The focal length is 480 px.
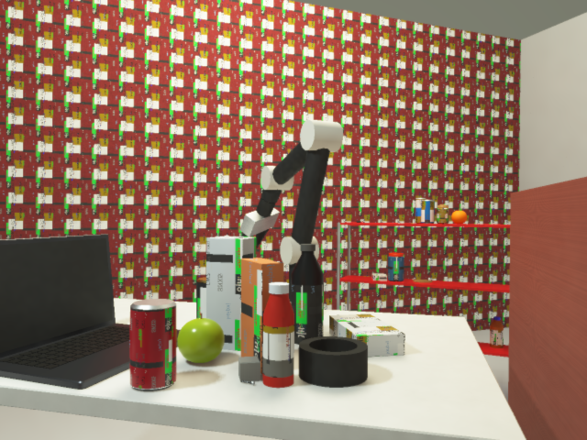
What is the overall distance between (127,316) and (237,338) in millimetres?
417

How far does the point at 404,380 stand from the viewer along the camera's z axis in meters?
0.739

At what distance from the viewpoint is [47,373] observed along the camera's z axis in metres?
0.727

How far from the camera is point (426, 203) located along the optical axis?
8.126ft

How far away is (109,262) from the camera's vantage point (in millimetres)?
1064

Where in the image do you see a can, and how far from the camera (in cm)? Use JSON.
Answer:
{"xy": [153, 344], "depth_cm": 68.5}

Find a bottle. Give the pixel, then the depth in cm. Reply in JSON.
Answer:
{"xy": [307, 295], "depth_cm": 93.4}

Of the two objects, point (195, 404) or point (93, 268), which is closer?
point (195, 404)

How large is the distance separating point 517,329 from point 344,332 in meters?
0.440

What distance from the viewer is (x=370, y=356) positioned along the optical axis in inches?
33.90

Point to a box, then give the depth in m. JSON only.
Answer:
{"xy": [369, 333], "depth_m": 0.876}

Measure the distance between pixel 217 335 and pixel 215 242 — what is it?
0.181 metres

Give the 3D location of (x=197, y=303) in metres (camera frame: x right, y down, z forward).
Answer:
(-0.207, 0.181, 1.047)

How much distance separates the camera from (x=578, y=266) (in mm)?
696

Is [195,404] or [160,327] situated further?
[160,327]

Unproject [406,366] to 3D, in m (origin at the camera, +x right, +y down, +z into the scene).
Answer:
(0.190, 0.245, 0.811)

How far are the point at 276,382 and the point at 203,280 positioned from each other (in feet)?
1.291

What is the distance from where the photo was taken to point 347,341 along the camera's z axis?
31.08 inches

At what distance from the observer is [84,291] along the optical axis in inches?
38.92
